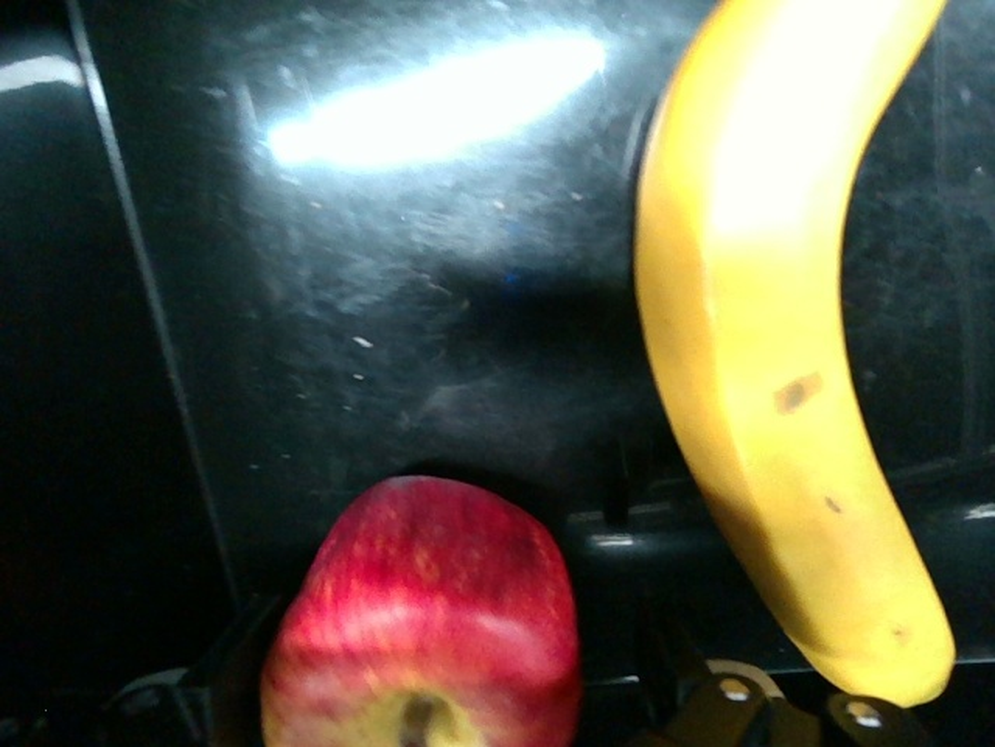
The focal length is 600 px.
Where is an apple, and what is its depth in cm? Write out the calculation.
Position in the image: (423, 618)
Edges: (288, 611), (576, 611)
Apparent span = 576 - 288 = 288 px
True span ≈ 6.3 cm
Depth = focal length × true span / apparent span = 600 × 6.3 / 288 = 13.1 cm
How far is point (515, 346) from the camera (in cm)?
15.8
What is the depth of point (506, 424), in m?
0.165
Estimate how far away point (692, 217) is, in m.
0.118
